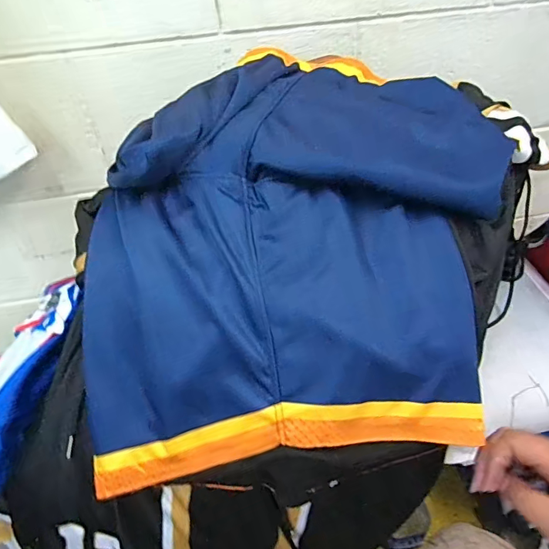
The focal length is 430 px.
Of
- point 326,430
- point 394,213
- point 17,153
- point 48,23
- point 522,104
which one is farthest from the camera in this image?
point 522,104

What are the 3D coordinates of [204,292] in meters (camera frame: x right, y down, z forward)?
(-0.051, 0.013, 0.318)

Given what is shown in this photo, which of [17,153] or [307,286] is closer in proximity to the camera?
[307,286]

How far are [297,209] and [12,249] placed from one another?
654 millimetres

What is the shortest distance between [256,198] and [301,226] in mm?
42

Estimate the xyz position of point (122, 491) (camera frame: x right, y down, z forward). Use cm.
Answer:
(-11.4, 16.3, 33.2)

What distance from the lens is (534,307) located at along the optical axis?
491mm

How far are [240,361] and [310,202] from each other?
5.34 inches

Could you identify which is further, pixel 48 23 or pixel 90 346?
pixel 48 23

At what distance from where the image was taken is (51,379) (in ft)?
1.420

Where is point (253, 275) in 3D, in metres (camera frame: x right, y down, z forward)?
(-0.015, 0.001, 0.320)

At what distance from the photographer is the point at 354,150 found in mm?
344

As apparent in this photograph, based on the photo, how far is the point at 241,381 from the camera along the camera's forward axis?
31.2cm

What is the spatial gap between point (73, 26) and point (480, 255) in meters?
0.576

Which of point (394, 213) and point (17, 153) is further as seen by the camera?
point (17, 153)

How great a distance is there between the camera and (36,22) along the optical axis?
1.840ft

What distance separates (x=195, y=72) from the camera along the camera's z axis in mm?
628

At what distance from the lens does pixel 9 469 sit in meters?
0.423

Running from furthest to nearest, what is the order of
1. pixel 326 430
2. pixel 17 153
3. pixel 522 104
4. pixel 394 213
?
pixel 522 104, pixel 17 153, pixel 394 213, pixel 326 430

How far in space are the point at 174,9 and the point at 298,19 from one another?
0.553 ft

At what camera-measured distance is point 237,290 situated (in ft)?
1.035

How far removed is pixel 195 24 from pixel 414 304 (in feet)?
1.621

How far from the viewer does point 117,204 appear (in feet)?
1.206
